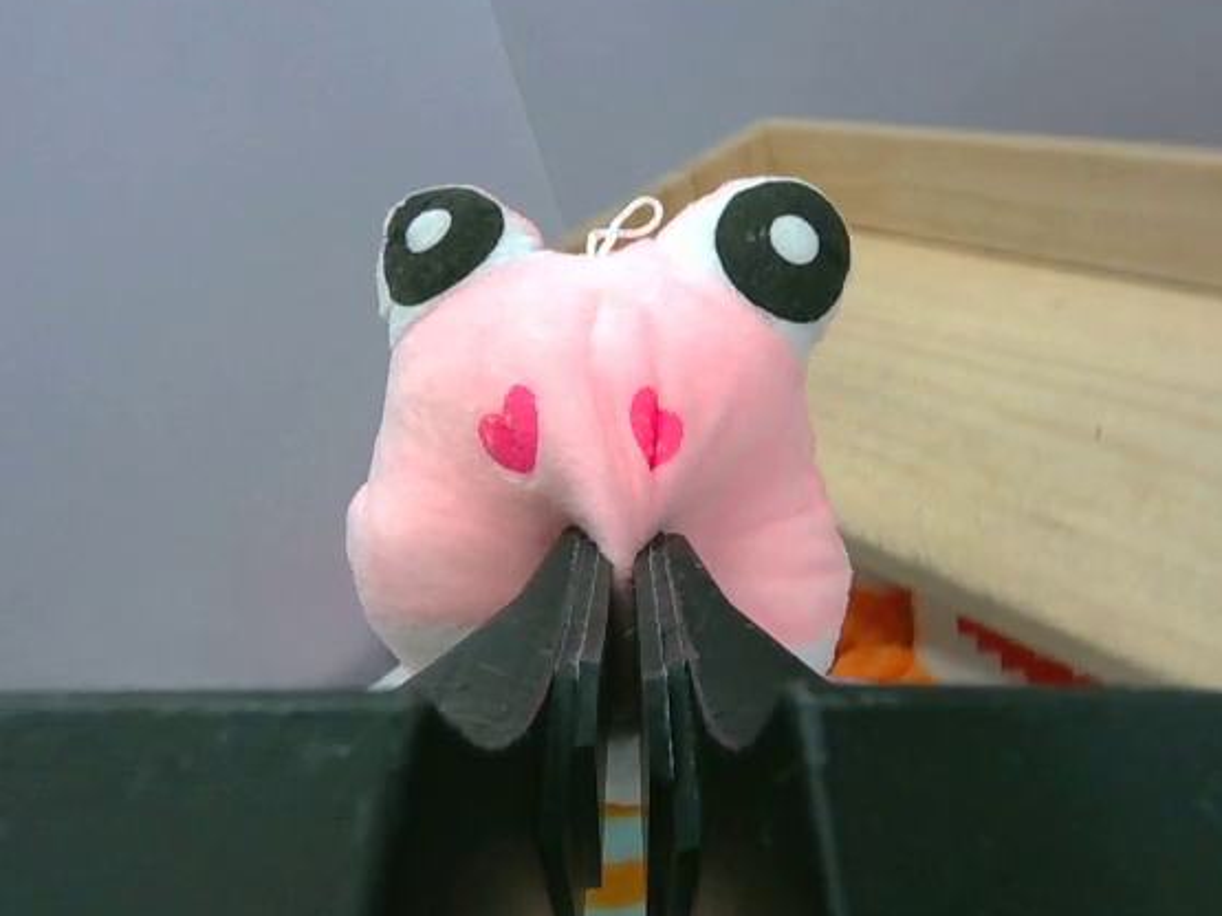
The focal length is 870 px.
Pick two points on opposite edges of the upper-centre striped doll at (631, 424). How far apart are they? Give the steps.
Actual size ≈ 7.2 cm
Opposite edges: (381, 426), (808, 423)
Size in pixels = √((808 - 381)² + (426 - 423)²) = 427 px
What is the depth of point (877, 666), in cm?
43.5
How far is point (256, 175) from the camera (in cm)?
65.7
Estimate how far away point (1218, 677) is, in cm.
22.2
